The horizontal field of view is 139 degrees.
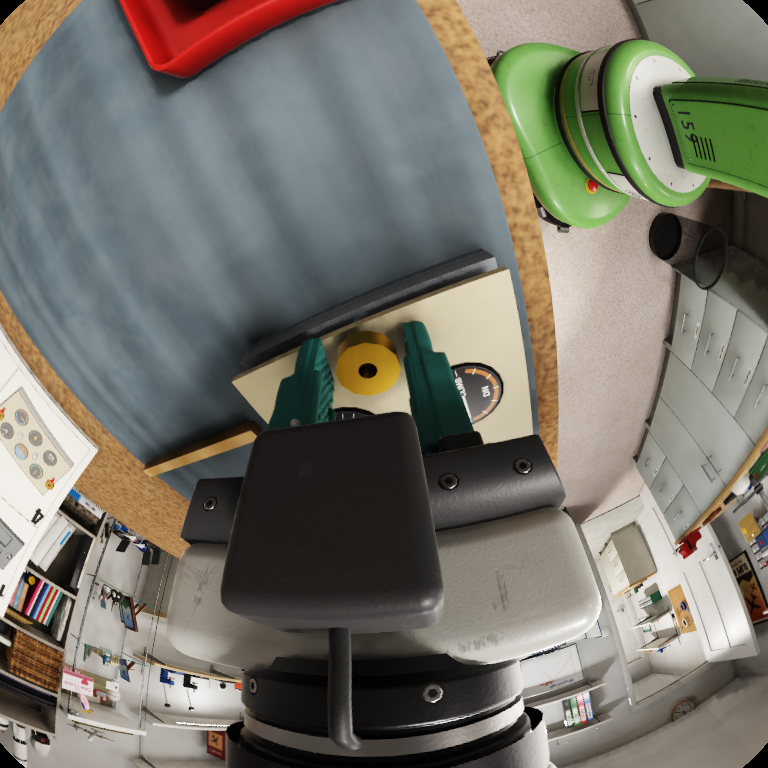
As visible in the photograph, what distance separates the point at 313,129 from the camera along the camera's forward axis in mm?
121

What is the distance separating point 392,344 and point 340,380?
0.096ft

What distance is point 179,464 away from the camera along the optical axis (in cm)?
25.6

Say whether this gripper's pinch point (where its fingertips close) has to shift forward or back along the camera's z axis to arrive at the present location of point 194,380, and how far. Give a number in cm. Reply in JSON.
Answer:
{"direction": "forward", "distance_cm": 5.5}

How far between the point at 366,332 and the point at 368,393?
3.0 centimetres

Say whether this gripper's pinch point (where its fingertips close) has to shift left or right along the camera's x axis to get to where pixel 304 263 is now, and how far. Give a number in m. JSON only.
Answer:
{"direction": "left", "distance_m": 0.036}

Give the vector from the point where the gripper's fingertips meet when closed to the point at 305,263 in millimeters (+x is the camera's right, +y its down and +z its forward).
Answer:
(-36, -53, 10)

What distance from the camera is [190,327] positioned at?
0.607 ft

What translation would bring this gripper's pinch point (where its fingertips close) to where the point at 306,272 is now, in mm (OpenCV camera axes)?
(-36, -49, 14)

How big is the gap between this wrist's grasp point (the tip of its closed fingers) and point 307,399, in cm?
5.2

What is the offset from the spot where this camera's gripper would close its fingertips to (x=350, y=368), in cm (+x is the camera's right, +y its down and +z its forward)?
(-0.6, 0.8, -1.4)

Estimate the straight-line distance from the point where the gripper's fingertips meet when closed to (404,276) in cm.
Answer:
5.4

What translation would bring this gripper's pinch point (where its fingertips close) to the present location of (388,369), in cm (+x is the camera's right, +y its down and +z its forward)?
(1.1, 0.9, -1.3)

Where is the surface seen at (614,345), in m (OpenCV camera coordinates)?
(1.097, -0.183, 1.224)

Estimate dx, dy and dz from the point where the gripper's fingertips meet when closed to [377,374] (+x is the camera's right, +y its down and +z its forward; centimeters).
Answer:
(0.6, 1.1, -1.1)

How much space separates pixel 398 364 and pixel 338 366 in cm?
2.7

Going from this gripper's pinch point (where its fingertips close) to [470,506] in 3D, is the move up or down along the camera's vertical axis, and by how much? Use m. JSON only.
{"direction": "down", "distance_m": 0.041}

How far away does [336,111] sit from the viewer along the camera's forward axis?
0.381 ft

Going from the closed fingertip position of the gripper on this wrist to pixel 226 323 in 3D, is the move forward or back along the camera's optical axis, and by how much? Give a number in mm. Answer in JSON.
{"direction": "forward", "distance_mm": 29}

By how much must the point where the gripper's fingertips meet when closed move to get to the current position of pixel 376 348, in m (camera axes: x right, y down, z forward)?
(0.006, 0.000, -0.020)
